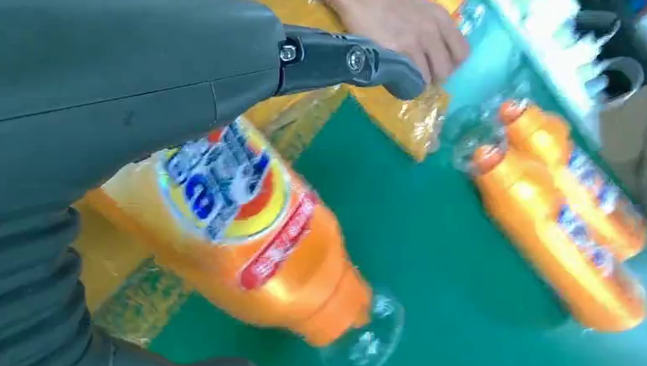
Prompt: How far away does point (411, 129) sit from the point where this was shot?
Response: 363 mm

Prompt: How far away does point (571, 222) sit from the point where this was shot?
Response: 376 mm

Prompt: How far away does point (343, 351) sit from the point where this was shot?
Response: 238 mm

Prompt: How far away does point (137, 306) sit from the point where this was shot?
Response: 182 mm

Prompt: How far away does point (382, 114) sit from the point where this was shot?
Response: 348 mm

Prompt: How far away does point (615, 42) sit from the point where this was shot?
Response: 653 mm

